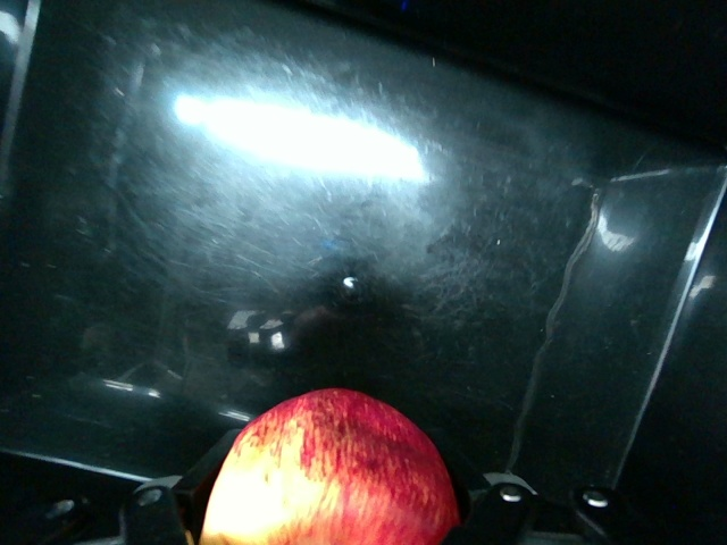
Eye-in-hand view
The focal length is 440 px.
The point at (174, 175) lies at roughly 18.0 cm from the camera.
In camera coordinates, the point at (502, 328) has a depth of 19.8 cm.
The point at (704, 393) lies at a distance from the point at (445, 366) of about 10.7 cm.
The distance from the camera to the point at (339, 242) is 18.8 cm.
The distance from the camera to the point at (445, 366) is 19.8 cm.
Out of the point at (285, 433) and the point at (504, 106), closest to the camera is the point at (285, 433).
